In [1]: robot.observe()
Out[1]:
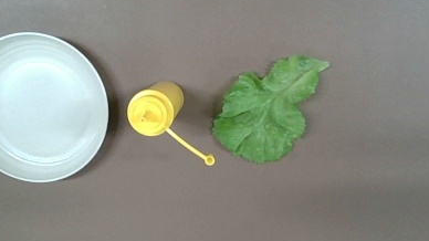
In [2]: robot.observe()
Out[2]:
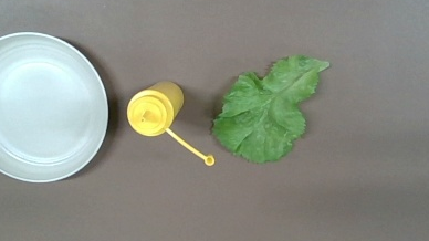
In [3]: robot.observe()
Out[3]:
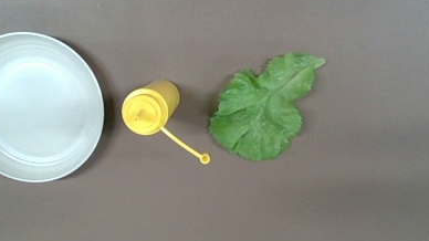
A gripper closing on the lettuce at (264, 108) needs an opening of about 4 inches.
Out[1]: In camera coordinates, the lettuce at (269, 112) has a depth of 22 inches.
